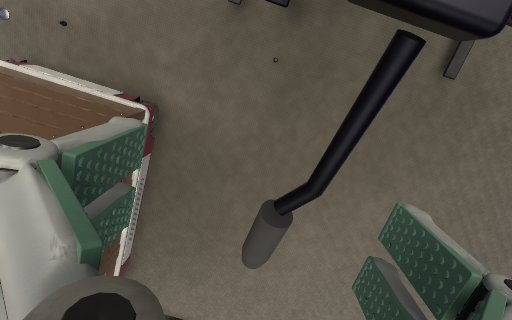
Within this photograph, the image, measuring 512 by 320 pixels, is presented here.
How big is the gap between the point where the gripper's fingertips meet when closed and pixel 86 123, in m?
0.571

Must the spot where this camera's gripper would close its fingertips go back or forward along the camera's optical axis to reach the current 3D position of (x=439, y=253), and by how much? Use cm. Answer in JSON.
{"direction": "back", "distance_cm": 3.3}

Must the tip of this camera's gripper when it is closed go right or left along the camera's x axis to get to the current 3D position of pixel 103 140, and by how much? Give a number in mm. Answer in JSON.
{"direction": "left", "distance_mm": 49}

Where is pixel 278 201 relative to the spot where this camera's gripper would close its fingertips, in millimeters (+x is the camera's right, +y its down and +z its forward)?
(20, 16, 144)

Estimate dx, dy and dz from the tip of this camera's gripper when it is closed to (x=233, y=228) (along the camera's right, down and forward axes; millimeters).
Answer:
(-92, 249, 975)

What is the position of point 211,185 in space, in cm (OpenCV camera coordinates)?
(-16.9, 9.7, 104.6)

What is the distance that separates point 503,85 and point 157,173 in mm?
1226

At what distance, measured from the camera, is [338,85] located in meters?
0.919

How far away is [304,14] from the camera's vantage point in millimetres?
856

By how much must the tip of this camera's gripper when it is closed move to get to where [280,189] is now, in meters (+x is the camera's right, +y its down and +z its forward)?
(0.091, 0.087, 0.916)

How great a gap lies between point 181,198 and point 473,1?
1.032 meters

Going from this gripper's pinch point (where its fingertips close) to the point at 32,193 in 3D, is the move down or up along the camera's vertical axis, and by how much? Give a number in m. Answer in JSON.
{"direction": "up", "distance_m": 0.018}

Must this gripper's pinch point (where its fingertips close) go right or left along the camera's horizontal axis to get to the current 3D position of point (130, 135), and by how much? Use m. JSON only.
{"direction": "left", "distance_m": 0.047}

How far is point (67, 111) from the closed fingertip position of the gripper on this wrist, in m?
0.643

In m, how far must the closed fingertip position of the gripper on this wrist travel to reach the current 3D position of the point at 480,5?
0.160

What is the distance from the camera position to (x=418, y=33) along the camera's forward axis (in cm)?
86.4

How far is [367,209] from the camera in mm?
1059

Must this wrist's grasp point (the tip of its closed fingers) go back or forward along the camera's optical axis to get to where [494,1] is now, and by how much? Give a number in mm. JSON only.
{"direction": "forward", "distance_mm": 19}

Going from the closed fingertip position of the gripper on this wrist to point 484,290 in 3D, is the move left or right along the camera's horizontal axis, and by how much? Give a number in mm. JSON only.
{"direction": "right", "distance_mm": 64}

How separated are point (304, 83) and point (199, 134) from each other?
404 mm
